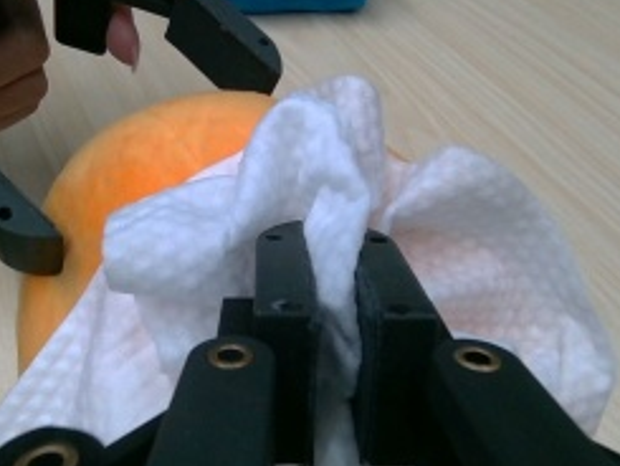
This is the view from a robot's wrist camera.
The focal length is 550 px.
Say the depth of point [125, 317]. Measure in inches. Its depth is about 4.1 inches.
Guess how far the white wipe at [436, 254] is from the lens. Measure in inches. Somewhere near 4.7 inches.
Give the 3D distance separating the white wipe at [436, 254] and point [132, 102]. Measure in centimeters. ~22.0 centimeters
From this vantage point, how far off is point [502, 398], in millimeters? 63 millimeters.
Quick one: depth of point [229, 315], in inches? Somewhere near 3.3 inches.
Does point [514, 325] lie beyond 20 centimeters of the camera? no
